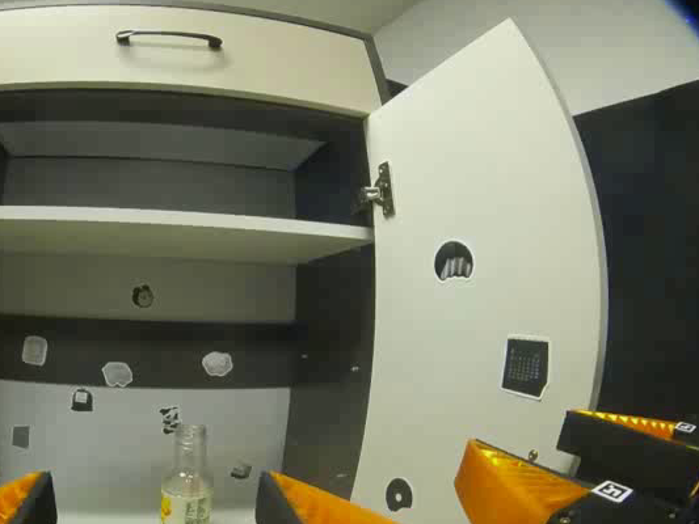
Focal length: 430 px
Please tell me the depth of the dark handle at (x=213, y=42) as seen from the camera.
Answer: 384 mm.
Tell me the distance from the camera to the spot at pixel (x=319, y=519).
Answer: 105 mm.
Please report the distance between the lens and the spot at pixel (x=25, y=447).
Answer: 428 mm.
Work out how far the spot at pixel (x=331, y=243) is from the camera's viewpoint.
Answer: 486 mm.
What's the z-distance of the spot at pixel (x=439, y=484) from the camera?
Answer: 301 mm.
